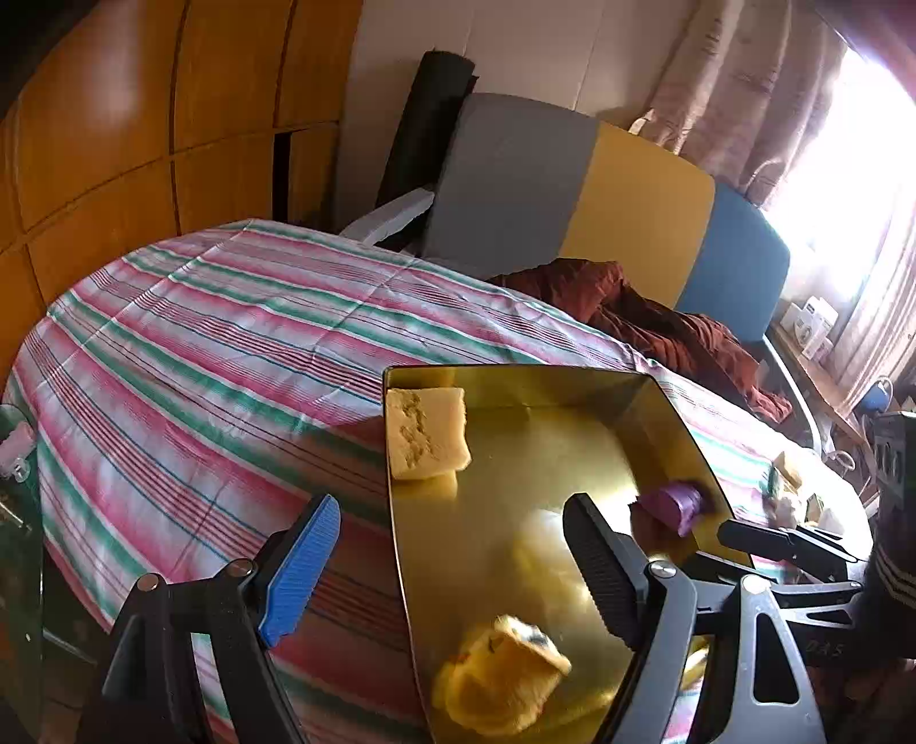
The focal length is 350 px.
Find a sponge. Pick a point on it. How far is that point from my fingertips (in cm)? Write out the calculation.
Where the fingertips would meet: pixel (449, 490), depth ≈ 13.1 cm
Sponge: pixel (427, 440), depth ≈ 24.8 cm
Forward = object depth - fingertip depth = 24.8 - 13.1 = 11.7 cm
Right of the fingertips ≈ -1.6 cm
Down from the fingertips ≈ -0.5 cm
Distance = √(forward² + right² + down²) = √(11.7² + (-1.6)² + (-0.5)²) = 11.8 cm
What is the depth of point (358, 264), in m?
0.466
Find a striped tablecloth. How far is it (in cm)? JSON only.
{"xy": [200, 354], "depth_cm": 30.0}
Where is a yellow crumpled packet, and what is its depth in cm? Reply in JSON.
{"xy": [504, 681], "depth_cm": 11.9}
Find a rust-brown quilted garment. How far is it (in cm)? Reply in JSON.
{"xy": [658, 320], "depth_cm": 54.5}
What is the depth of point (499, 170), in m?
0.790
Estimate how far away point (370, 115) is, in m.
0.950
